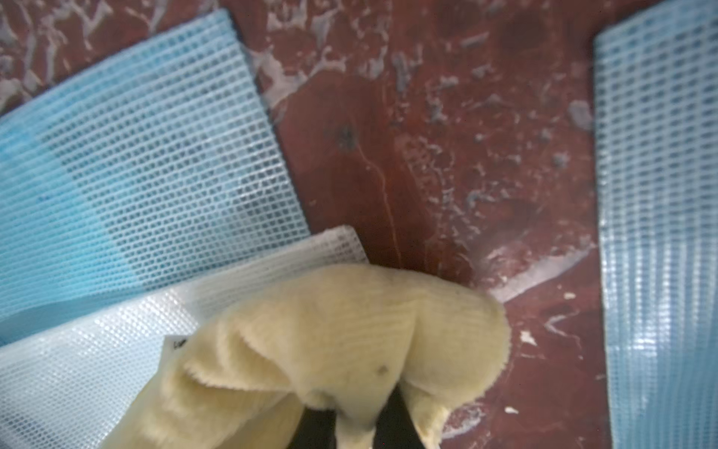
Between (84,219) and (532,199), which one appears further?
(84,219)

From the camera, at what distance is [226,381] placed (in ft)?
0.253

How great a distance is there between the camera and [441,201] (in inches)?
3.40

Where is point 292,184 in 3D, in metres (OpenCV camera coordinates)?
(-0.022, -0.013, 0.092)

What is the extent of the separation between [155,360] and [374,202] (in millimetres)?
139

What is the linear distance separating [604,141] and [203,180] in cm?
13.1

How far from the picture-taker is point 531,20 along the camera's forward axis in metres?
0.066

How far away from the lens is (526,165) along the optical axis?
0.257 feet

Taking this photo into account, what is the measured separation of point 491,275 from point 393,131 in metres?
0.061

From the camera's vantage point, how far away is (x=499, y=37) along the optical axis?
68 millimetres

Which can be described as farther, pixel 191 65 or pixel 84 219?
pixel 84 219

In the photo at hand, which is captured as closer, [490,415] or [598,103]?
[598,103]

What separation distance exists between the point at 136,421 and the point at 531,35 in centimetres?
16.0

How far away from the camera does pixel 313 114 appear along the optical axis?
82 millimetres

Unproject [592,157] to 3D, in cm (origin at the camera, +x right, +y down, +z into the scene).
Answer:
(7.1, -1.8, 7.5)

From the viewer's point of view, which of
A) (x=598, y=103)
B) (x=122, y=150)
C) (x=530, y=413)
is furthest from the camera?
(x=530, y=413)

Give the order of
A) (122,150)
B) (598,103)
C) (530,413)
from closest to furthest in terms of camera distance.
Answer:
(598,103), (122,150), (530,413)

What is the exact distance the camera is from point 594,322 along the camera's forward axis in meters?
0.094

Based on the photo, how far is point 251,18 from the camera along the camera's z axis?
75 mm

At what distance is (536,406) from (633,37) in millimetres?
131

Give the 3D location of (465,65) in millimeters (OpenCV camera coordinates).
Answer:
(32, -42, 72)

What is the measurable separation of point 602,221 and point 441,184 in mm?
52

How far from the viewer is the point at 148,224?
0.106 meters
